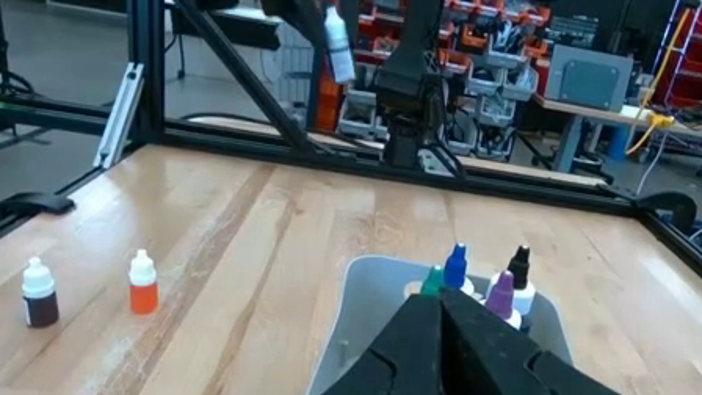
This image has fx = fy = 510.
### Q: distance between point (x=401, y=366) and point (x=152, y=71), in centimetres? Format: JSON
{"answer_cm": 70.4}

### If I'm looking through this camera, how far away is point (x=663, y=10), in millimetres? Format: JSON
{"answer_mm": 4050}

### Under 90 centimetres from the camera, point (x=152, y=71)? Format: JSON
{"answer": true}

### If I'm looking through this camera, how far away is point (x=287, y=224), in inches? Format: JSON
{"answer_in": 21.7}

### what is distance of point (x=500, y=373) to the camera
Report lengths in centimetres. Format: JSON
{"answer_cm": 6.6}

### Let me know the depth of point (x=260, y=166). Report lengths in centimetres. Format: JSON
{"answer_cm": 70.6}

